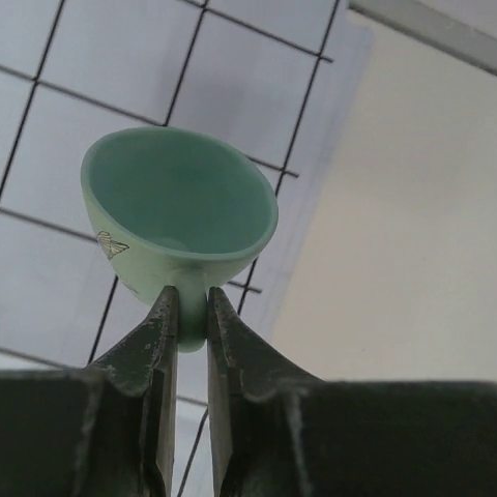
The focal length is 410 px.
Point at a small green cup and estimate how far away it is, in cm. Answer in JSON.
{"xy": [182, 211], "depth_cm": 22.3}
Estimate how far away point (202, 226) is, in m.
0.220
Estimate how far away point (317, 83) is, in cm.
28.1
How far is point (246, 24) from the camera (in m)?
0.272
